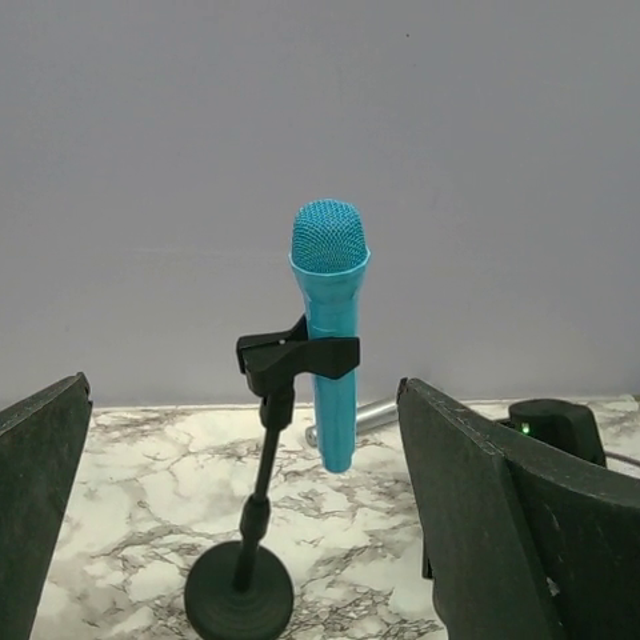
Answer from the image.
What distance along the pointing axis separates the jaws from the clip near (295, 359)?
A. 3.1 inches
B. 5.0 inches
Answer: B. 5.0 inches
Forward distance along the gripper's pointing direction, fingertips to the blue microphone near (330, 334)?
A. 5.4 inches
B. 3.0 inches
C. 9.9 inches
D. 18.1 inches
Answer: A. 5.4 inches
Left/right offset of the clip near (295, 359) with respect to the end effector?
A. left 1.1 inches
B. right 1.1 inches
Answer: B. right 1.1 inches
